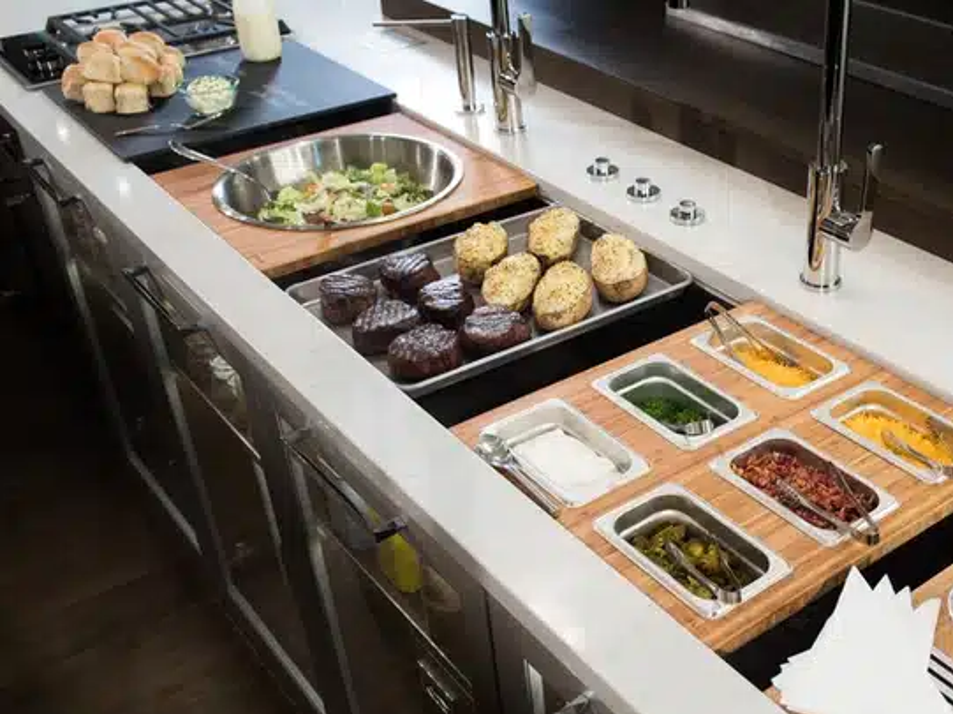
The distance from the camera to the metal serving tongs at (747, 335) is 1.918 meters.
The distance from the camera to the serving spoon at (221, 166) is 2.304 meters.
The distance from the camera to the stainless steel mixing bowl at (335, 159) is 2.418 meters.
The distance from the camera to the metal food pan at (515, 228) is 2.175 meters.
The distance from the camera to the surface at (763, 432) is 1.771 meters.
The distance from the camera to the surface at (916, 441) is 1.792 meters.
